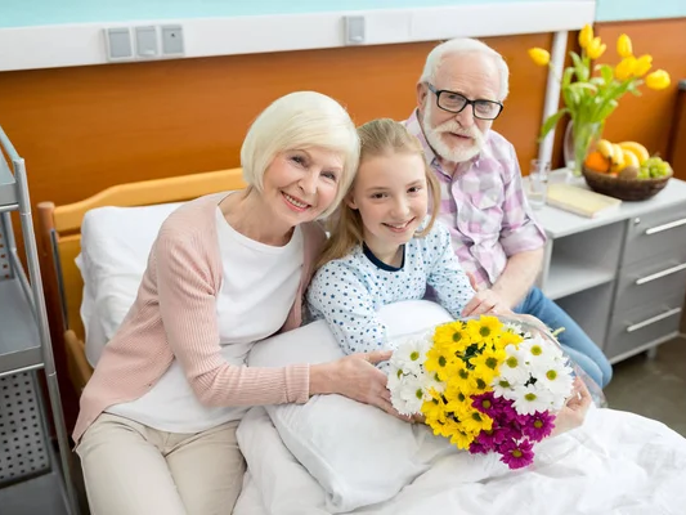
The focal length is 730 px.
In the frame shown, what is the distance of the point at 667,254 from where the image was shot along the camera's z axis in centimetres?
271

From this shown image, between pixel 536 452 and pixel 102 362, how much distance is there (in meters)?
0.88

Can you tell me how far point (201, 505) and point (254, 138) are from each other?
0.70m

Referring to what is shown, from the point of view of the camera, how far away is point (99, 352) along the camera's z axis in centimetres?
183

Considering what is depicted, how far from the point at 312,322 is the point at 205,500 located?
16.0 inches

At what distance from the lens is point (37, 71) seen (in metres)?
1.94

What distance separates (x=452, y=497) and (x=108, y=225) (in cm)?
117

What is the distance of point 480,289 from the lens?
1.86 metres

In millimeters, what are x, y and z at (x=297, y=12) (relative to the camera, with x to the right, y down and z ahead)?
(-140, -761, 2267)

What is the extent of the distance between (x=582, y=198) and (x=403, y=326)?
1356mm

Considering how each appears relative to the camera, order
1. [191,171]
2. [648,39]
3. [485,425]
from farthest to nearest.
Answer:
[648,39]
[191,171]
[485,425]

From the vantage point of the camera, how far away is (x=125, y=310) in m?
1.77

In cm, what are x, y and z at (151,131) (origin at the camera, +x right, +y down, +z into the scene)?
(-57, -37, 216)

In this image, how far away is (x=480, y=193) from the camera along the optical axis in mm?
1996

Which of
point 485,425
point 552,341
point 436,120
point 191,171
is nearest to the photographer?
point 485,425

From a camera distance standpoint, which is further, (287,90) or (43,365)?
(287,90)

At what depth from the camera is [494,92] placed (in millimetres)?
1831

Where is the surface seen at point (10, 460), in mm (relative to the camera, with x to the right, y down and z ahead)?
(-937, 572, 2057)

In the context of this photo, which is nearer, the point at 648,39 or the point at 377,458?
the point at 377,458

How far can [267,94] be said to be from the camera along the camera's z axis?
2.30 m

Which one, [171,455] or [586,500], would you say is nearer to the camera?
[586,500]

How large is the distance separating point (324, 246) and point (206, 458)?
19.5 inches

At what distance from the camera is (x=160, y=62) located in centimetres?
209
